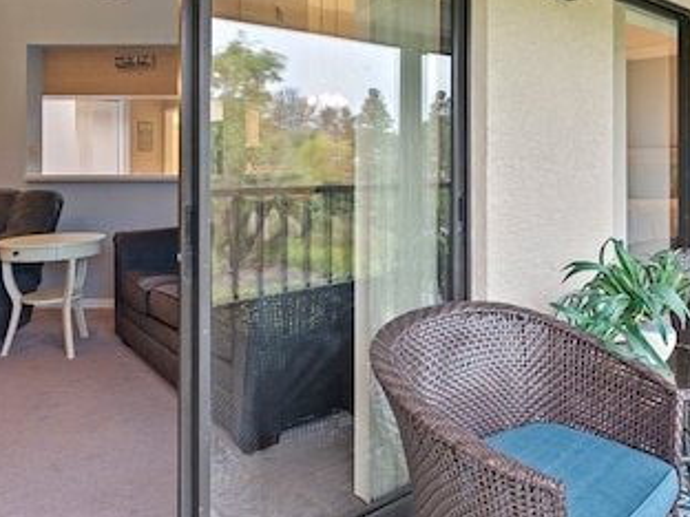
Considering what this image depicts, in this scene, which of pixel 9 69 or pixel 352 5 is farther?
pixel 9 69

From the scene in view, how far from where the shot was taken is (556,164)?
2339 mm

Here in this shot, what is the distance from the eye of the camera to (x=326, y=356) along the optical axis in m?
2.17

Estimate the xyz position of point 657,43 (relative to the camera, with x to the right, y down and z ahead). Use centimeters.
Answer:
(183, -125, 301)

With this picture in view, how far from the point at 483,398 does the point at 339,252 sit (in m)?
0.70

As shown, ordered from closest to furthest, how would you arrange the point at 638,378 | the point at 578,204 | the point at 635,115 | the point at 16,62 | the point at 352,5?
the point at 638,378 < the point at 352,5 < the point at 578,204 < the point at 635,115 < the point at 16,62

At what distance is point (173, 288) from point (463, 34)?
8.02 feet

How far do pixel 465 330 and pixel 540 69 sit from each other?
117 centimetres

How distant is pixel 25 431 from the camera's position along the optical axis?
335 centimetres

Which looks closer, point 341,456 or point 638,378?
point 638,378

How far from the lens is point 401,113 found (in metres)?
2.10

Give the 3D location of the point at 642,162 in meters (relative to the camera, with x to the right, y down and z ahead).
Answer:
(1.71, -0.54, 3.06)

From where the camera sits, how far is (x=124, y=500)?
262 cm

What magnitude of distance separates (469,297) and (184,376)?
40.8 inches

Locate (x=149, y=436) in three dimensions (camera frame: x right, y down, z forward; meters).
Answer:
(-0.90, 0.83, 3.21)

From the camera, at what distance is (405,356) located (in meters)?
1.61

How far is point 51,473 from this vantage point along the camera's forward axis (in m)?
2.88

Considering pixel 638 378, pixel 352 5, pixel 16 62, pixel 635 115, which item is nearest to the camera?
pixel 638 378

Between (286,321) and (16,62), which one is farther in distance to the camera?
(16,62)

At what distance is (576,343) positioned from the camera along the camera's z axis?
174cm

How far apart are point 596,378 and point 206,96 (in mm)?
1374

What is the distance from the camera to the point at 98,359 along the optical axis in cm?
453

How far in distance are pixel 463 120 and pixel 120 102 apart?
554 centimetres
